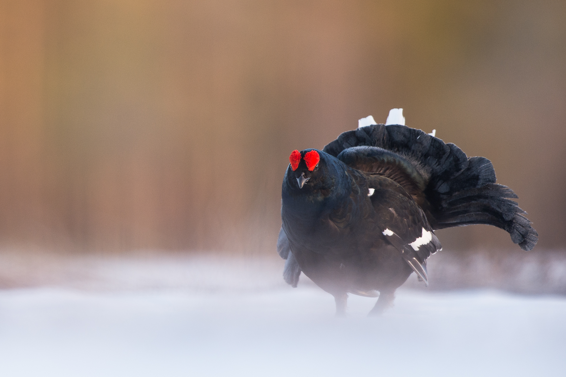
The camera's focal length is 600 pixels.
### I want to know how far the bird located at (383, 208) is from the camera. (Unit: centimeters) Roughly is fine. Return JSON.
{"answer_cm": 90}

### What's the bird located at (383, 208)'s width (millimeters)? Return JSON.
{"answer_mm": 293}

